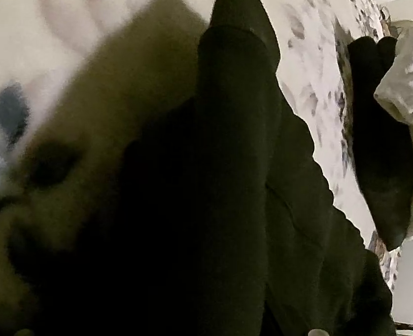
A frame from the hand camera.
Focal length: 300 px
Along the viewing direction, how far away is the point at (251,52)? The point at (251,52) sits about 10.2 centimetres away.
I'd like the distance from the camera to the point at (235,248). 7.4 centimetres, roughly.
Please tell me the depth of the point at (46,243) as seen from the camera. 8.1 centimetres from the camera.
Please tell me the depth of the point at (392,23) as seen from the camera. About 139.7 centimetres from the camera.
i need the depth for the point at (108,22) Estimated at 10.2 centimetres.
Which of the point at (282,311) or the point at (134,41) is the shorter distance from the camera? Going with the point at (282,311).
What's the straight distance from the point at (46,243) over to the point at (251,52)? I'd say 9.4 centimetres.
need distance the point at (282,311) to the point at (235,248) 3.2 centimetres or so.
